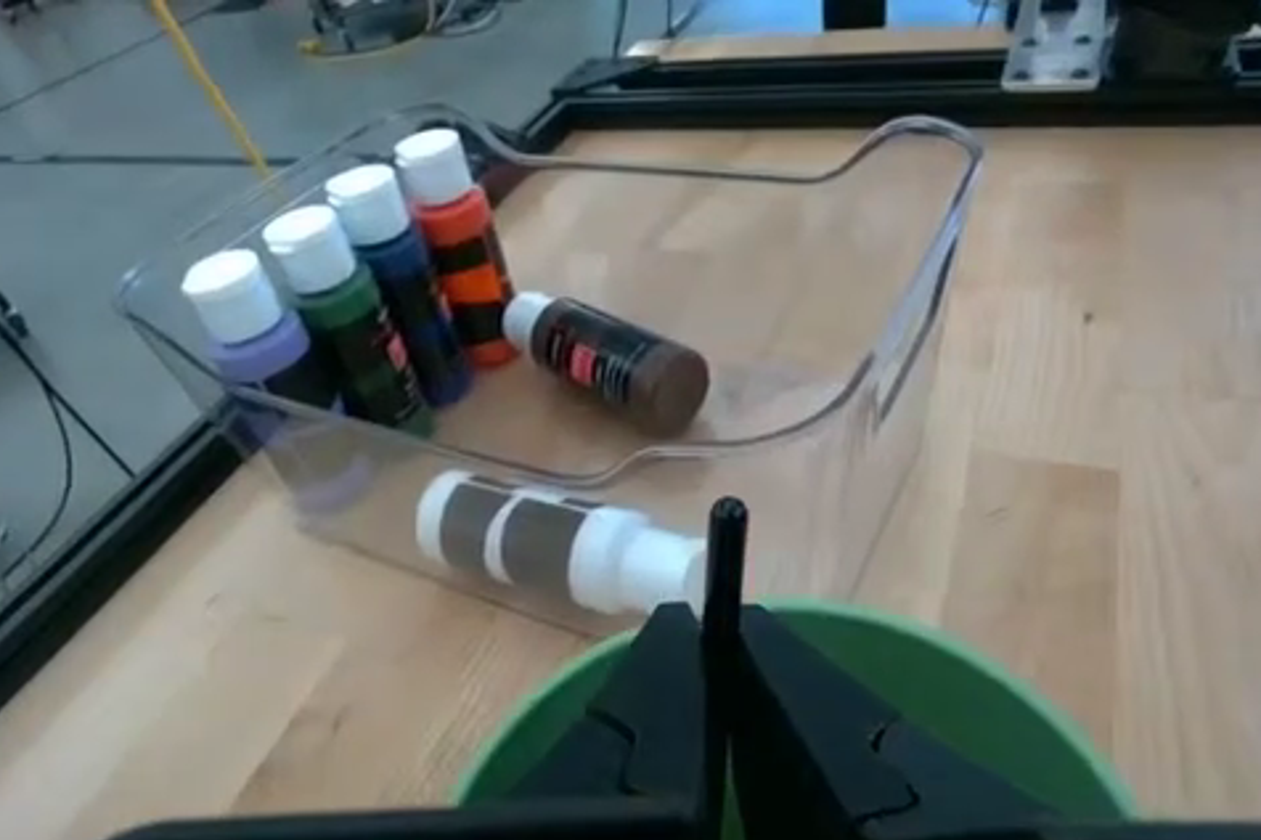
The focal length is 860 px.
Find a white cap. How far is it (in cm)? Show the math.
Pixel: (223, 282)
Opposite edges: (210, 255), (252, 338)
Apparent span = sqrt((252 - 210)**2 + (338 - 255)**2) = 93 px
True span ~ 3.1 cm
Distance = focal length * true span / apparent span = 860 * 3.1 / 93 = 28.7 cm
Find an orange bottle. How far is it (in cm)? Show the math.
Pixel: (449, 200)
Opposite edges: (424, 131), (504, 361)
Apparent span = sqrt((504 - 424)**2 + (361 - 131)**2) = 244 px
True span ~ 10.1 cm
Distance = focal length * true span / apparent span = 860 * 10.1 / 244 = 35.6 cm
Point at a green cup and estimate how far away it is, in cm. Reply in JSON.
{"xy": [949, 687], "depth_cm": 11.8}
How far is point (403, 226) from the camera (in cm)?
33.2
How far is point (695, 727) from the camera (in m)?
0.072
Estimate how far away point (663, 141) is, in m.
0.553
